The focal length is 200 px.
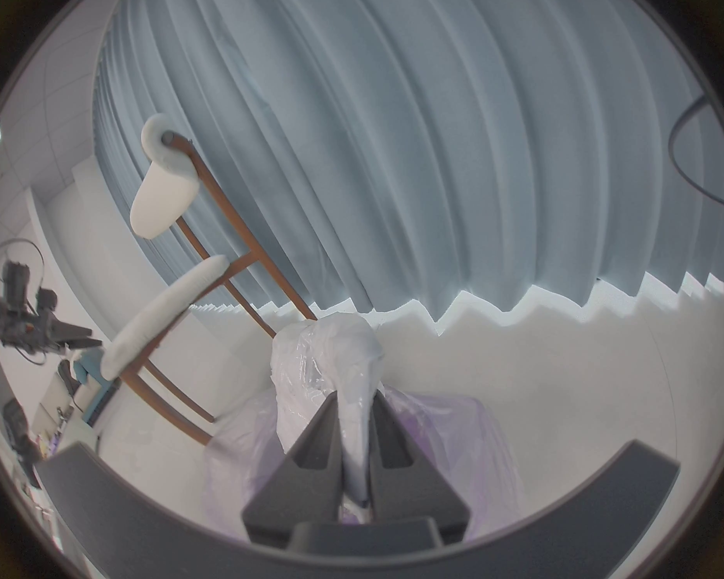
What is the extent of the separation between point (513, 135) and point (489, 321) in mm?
437

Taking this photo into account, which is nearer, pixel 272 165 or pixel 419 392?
pixel 419 392

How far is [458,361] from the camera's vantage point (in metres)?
0.441

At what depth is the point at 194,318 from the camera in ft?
5.730

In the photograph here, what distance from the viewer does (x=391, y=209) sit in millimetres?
477

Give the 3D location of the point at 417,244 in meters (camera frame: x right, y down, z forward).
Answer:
(0.119, -0.097, 0.416)

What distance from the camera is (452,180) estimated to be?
383mm

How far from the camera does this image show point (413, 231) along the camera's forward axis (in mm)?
401

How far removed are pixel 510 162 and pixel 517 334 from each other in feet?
1.264

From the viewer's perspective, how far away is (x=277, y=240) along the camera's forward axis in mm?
620

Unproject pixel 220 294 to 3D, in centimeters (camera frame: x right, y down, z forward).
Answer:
(-107.4, 3.5, 132.1)

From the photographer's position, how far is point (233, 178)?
0.549 meters

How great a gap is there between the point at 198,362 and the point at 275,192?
1137 mm

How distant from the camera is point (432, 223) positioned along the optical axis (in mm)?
432

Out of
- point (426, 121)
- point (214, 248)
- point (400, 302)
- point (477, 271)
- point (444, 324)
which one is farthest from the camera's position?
point (214, 248)

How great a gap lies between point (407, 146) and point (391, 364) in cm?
52.1

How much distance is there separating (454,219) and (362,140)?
11.32 inches

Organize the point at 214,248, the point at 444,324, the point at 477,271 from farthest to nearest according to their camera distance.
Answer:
1. the point at 214,248
2. the point at 444,324
3. the point at 477,271

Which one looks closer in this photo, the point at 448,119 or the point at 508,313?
the point at 448,119

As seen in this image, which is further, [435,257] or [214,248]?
[214,248]

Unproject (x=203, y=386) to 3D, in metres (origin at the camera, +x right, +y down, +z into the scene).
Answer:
(-0.775, 0.478, 0.755)

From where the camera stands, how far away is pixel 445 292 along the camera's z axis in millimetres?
522

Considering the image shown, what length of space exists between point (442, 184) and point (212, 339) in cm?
150.0
